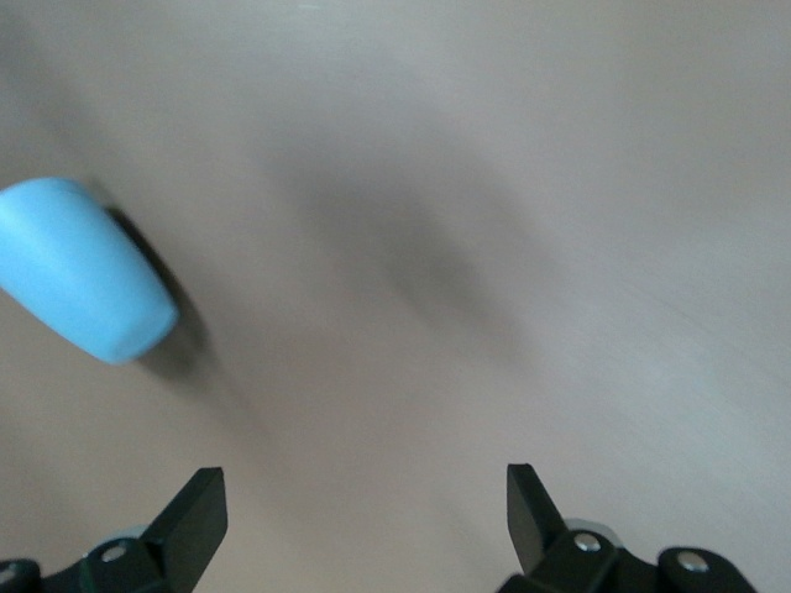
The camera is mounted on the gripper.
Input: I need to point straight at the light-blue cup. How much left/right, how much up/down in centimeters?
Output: Move the gripper 18.0 centimetres left and 6.3 centimetres up.
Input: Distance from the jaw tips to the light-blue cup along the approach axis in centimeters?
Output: Approximately 12.5 centimetres.
